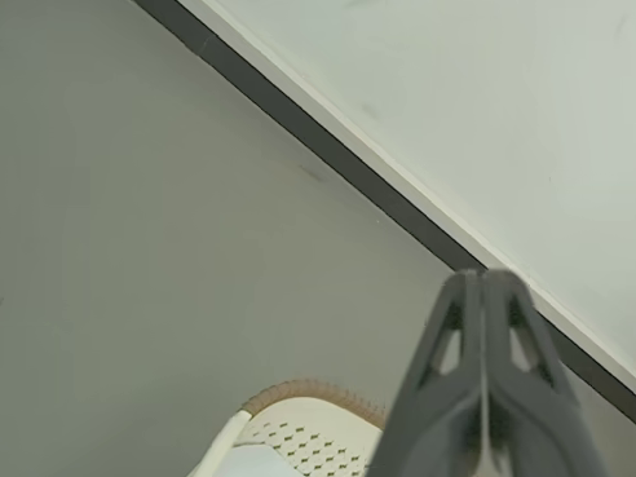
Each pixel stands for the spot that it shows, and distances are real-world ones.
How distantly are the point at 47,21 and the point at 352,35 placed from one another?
30.6 cm

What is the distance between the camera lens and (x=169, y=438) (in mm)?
547

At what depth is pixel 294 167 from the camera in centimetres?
79.5

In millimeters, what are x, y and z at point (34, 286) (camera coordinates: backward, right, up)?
(-562, -219, -38)

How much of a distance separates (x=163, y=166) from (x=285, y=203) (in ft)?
0.447

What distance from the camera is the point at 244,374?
0.612 m

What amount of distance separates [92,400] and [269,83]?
41.1 cm

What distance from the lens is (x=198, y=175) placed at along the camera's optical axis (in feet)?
2.327

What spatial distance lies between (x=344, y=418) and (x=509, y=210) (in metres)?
0.400

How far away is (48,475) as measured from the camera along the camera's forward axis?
0.491 meters

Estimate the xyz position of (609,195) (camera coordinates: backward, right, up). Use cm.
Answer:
(-69.1, 34.1, 5.1)

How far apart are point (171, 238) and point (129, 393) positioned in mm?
160

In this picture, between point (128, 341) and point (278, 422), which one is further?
point (128, 341)

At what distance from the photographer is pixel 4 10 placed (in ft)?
2.262

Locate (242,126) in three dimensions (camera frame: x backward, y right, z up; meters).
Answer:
(-0.785, -0.084, 0.133)

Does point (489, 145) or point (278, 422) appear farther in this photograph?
point (489, 145)

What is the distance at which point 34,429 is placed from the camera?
50.4 centimetres

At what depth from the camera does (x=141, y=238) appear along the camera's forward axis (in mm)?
635

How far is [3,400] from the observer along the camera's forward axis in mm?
505

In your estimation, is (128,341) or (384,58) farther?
(384,58)

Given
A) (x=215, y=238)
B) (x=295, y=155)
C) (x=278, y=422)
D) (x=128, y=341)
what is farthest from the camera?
(x=295, y=155)

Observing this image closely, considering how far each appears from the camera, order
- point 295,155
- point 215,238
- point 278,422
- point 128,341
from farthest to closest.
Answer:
point 295,155, point 215,238, point 128,341, point 278,422

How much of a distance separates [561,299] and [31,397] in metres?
0.607
